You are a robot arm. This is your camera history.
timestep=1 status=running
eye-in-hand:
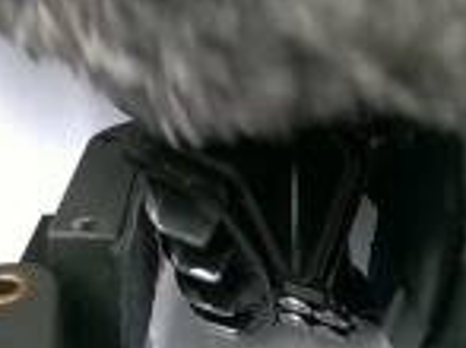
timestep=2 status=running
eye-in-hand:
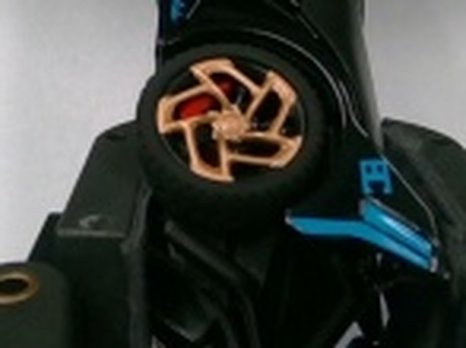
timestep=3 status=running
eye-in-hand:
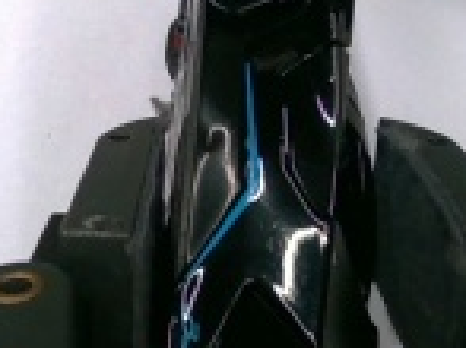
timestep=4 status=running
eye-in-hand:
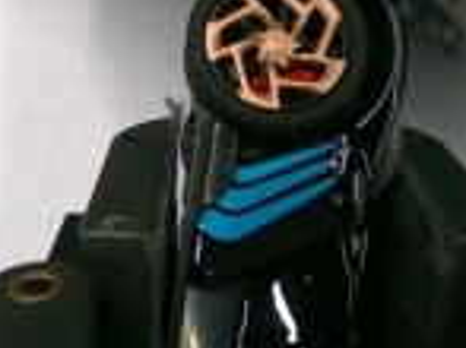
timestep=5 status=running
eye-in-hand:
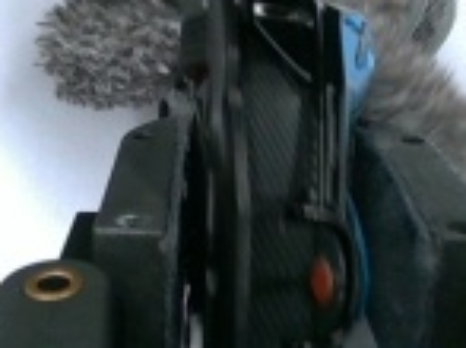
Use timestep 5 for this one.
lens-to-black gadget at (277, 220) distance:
8 centimetres
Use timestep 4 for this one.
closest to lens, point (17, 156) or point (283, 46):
point (283, 46)
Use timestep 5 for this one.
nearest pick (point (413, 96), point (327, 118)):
point (327, 118)
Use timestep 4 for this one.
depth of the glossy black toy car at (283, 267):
8 centimetres
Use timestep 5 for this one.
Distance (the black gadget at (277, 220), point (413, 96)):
5 centimetres
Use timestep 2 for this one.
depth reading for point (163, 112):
7 centimetres
